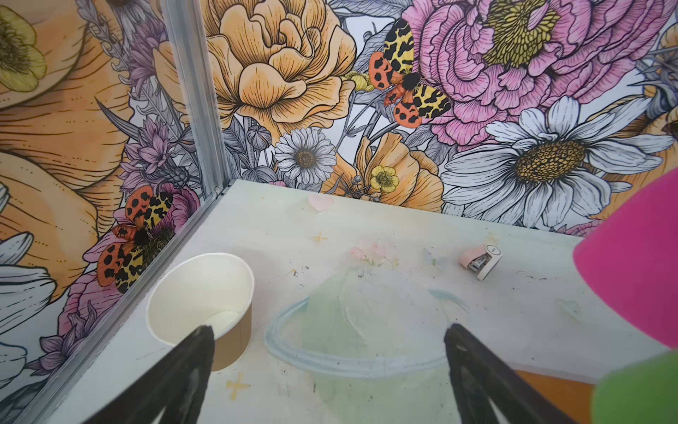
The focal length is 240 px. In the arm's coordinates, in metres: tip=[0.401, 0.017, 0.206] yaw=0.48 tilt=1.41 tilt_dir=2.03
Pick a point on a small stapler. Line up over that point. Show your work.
Small stapler: at (480, 261)
Going straight down, the gripper lands: below the image
Gap right in the image ~ 0.255 m
Gap up in the image ~ 0.201 m
Image right, in the arm's axes = (cos(yaw), sin(yaw)) = (cos(0.48), sin(0.48)) = (0.887, 0.462)
Image up, in the arm's axes = (-sin(yaw), cos(yaw)) = (-0.462, 0.887)
Move = gap right * image right + gap up * image up = 0.255 * (0.887, 0.462) + 0.201 * (-0.462, 0.887) = (0.133, 0.296) m
Target = tip + move = (0.401, 0.017) + (0.133, 0.296) = (0.534, 0.313) m
Distance to move = sqrt(0.133**2 + 0.296**2) = 0.325 m
Lined up before moving (within 0.02 m)? 0.325 >= 0.02, so no
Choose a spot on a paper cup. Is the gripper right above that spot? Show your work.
Paper cup: at (206, 304)
Going straight down, the gripper lands: below the image
Gap right in the image ~ -0.120 m
Gap up in the image ~ 0.109 m
Image right, in the arm's axes = (cos(yaw), sin(yaw)) = (cos(0.48), sin(0.48)) = (0.887, 0.462)
Image up, in the arm's axes = (-sin(yaw), cos(yaw)) = (-0.462, 0.887)
Move = gap right * image right + gap up * image up = -0.120 * (0.887, 0.462) + 0.109 * (-0.462, 0.887) = (-0.157, 0.041) m
Target = tip + move = (0.401, 0.017) + (-0.157, 0.041) = (0.244, 0.058) m
Distance to move = sqrt((-0.157)**2 + 0.041**2) = 0.162 m
Lined up (within 0.02 m)? 0.162 >= 0.02, so no
